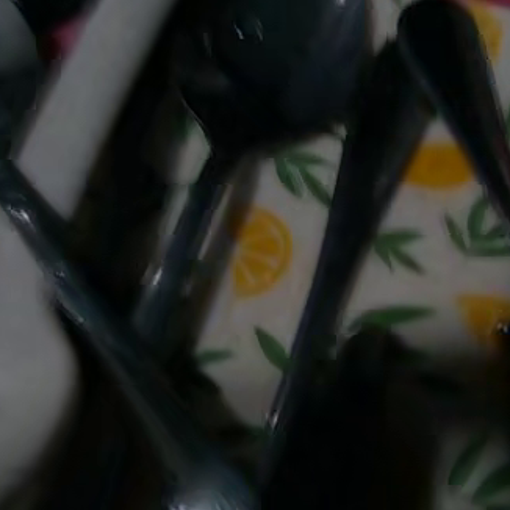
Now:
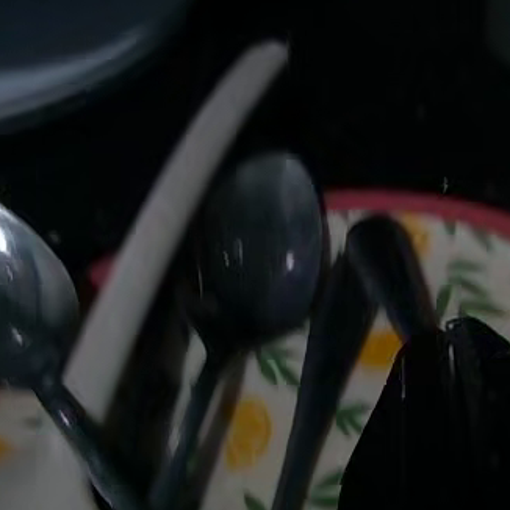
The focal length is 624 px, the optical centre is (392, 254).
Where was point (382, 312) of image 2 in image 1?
[439, 120]
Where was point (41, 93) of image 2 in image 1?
out of view
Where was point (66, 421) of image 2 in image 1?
[20, 214]
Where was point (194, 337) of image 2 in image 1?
[193, 127]
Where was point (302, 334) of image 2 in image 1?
[334, 138]
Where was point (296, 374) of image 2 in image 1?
[326, 186]
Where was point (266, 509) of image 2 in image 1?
[284, 347]
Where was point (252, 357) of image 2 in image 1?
[268, 161]
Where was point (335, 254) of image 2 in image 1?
[381, 41]
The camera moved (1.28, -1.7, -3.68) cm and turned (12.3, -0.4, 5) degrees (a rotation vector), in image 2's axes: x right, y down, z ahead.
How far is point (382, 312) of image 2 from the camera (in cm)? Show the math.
Same point in image 1: (439, 120)
Lens distortion: small
Corrected for the turn = (439, 120) rotated by (-12.3, 0.4, -5) degrees = (436, 252)
Shift in y = 252 − 312 = -60 px
Pixels from centre = 252 − 254 = -2 px
Depth = (focal length × move down − pixels from centre × move ahead) ÷ shift = (624 × (-1.7) − (-2) × (-3.68)) ÷ (-60) = (-1060.8 − 7.36) ÷ (-60) = -1068.16 ÷ (-60) = 17.8 cm
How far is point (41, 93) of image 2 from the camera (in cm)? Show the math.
Same point in image 1: out of view, so can't triangulate
Depth ≈ 26.7 cm
